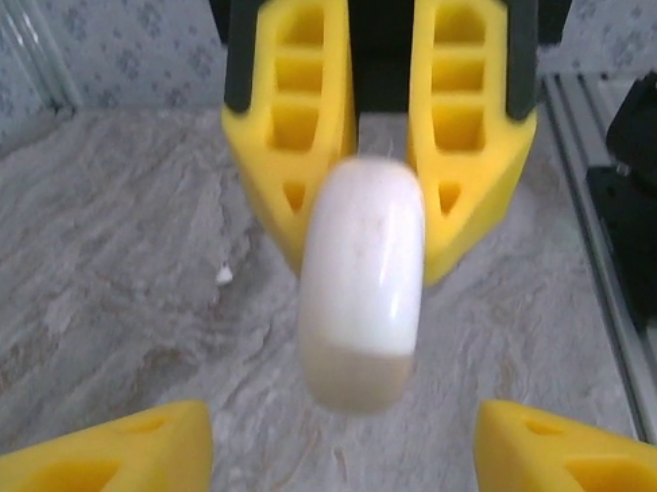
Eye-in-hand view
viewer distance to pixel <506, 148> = 10.4 centimetres
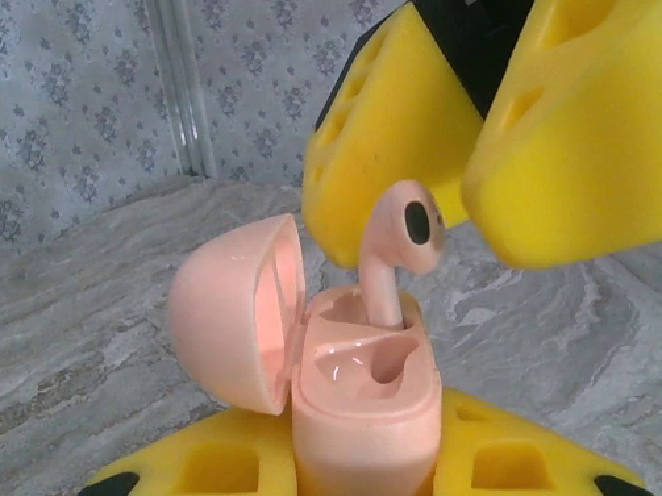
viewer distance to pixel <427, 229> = 7.4 centimetres
